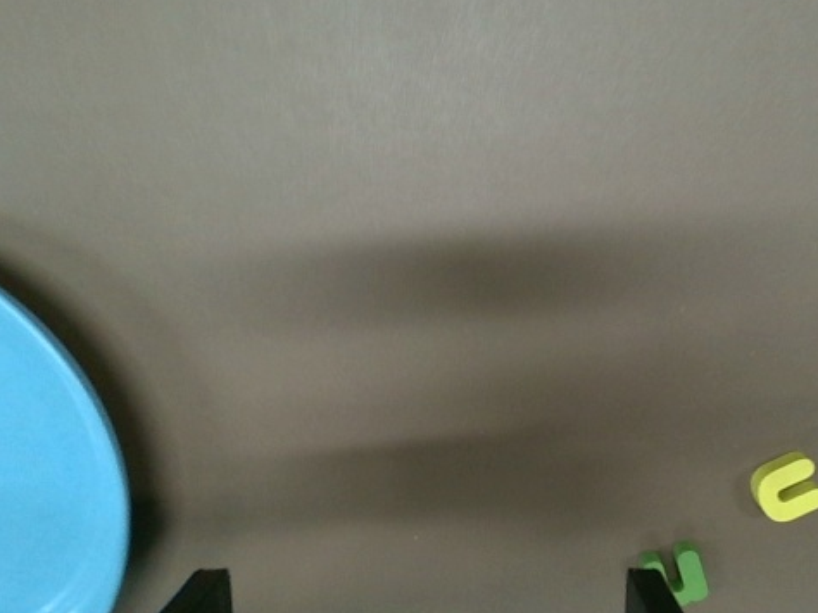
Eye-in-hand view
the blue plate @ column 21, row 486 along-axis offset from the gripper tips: 0.09 m
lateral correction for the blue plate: left 0.16 m
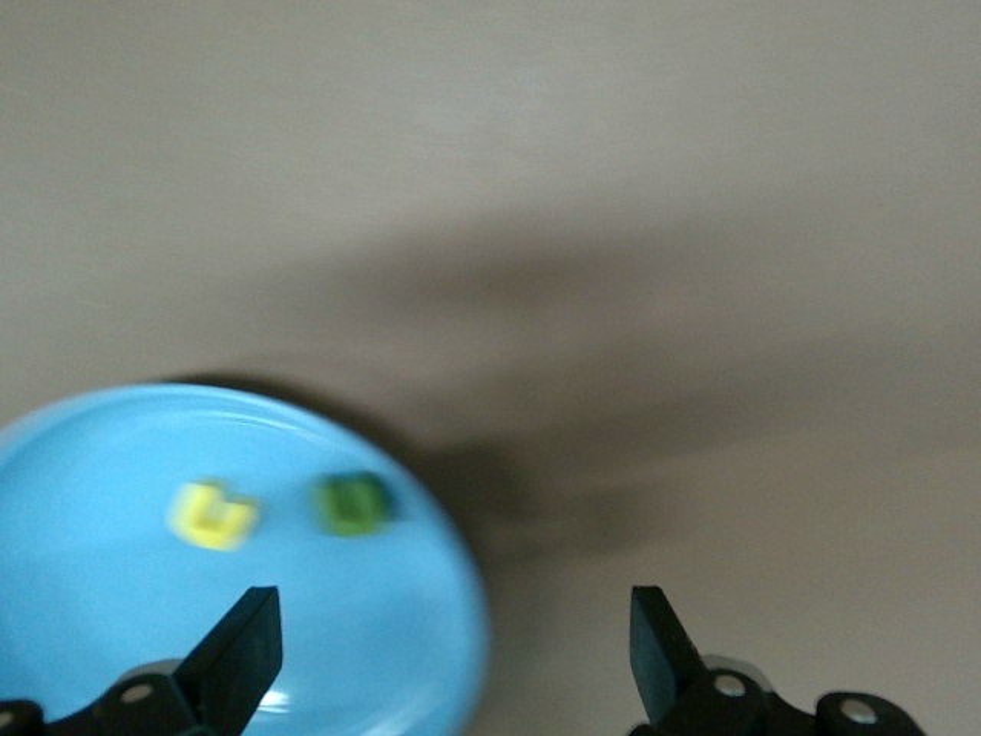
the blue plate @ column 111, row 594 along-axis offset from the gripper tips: 0.07 m
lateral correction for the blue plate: left 0.15 m
